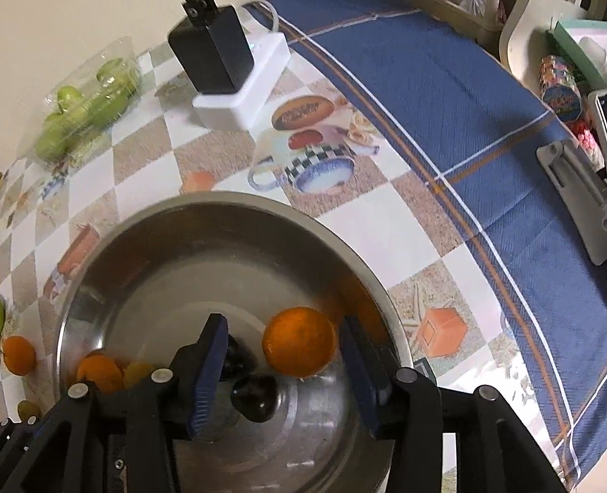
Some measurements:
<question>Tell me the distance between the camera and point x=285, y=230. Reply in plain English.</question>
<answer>Depth: 154 mm.</answer>
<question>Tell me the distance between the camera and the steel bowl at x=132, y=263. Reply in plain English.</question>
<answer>Depth: 172 mm.</answer>
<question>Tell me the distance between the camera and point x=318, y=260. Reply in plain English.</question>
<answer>Depth: 150 mm.</answer>
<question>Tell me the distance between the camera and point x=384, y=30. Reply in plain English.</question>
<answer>Depth: 250 mm.</answer>
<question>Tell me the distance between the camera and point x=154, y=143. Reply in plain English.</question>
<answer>Depth: 229 mm.</answer>
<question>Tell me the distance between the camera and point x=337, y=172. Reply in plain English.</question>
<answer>Depth: 191 mm.</answer>
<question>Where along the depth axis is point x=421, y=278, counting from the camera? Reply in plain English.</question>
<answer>159 mm from the camera.</answer>
